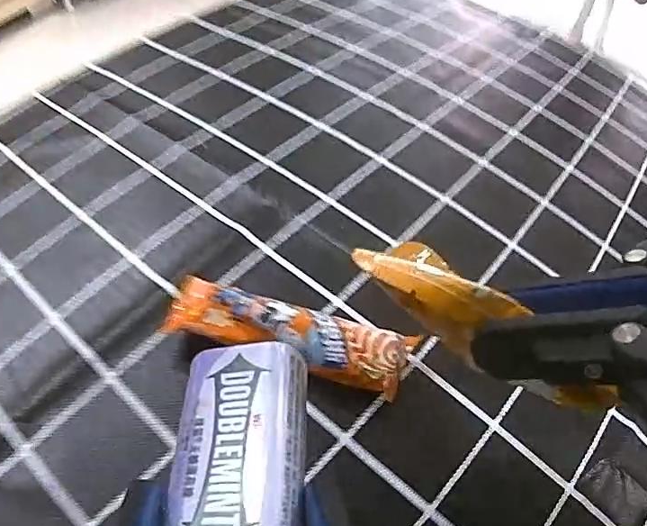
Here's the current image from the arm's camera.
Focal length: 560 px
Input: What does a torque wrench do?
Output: It tightens a bolt or nut to a set torque.
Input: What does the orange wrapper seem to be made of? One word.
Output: Plastic
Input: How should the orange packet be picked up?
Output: Grip it gently around the middle so the wrapper and contents aren't crushed.
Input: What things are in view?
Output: Doublemint container, orange snack packet, yellow-orange item in a gripper, checked black cloth
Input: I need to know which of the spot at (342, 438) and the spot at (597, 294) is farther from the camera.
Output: The spot at (342, 438), by depth.
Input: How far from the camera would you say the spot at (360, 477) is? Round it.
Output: Approximately 0.22 meters.
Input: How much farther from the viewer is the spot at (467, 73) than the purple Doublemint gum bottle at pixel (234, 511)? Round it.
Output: Approximately 0.33 meters.
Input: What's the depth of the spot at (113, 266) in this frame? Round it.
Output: Its depth is about 0.28 meters.
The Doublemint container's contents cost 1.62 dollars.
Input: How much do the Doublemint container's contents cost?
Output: 1.62 dollars
